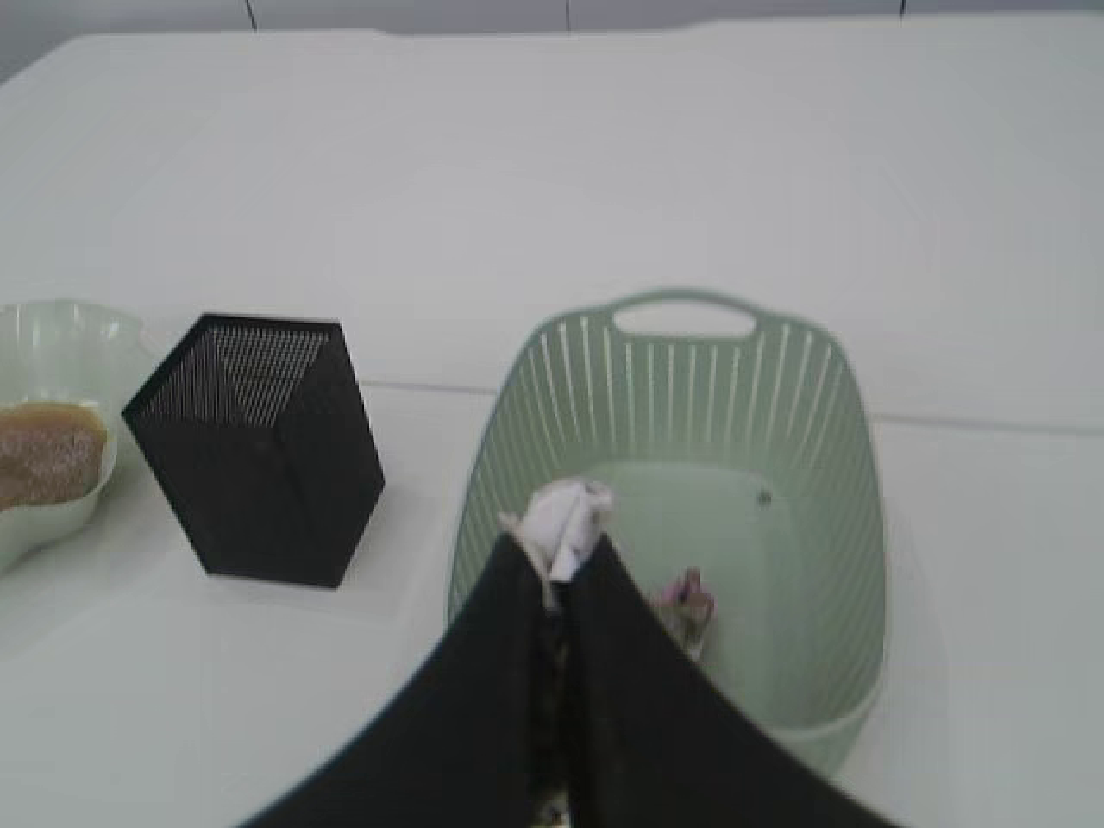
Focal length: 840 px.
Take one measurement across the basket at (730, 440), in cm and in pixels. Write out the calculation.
Physical size ≈ 17.0 cm
Opposite edges: (493, 413), (886, 577)
Size in the image = √((886 - 493)² + (577 - 413)²) = 426 px
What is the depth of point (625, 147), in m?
0.737
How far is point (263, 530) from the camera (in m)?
0.396
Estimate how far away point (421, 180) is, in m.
0.725
